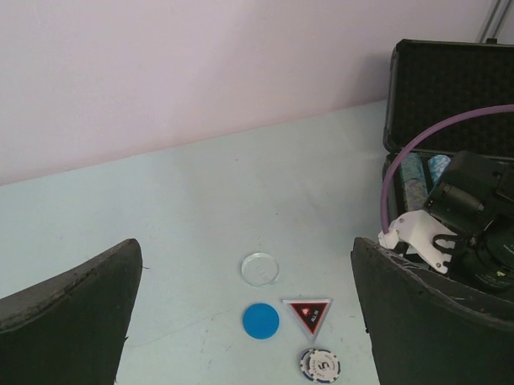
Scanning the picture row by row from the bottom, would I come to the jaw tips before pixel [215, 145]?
yes

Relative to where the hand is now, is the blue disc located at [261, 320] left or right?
right

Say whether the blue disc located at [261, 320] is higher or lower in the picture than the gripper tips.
lower

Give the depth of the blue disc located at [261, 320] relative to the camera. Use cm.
49.6

